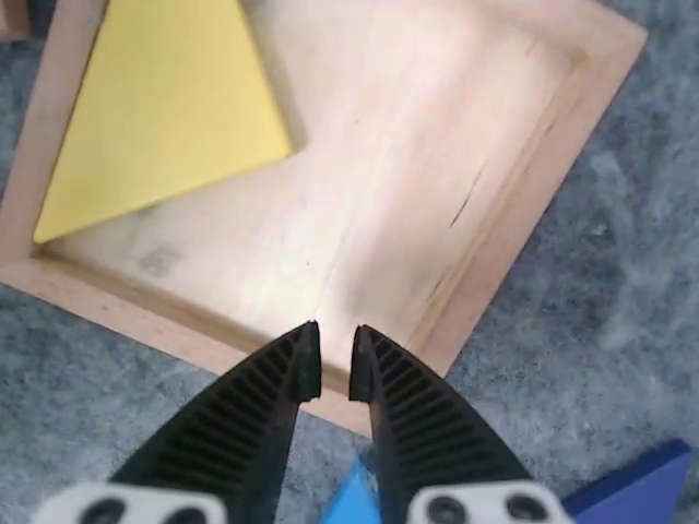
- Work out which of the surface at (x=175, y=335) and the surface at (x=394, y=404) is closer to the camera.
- Should be the surface at (x=394, y=404).
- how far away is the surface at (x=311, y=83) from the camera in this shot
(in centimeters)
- I'd say 12.1 cm.
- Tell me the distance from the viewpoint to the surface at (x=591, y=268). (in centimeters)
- 13.5 cm.
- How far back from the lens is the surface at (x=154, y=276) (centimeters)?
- Somewhere near 13.6 cm.
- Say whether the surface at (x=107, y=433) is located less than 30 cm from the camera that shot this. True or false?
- true
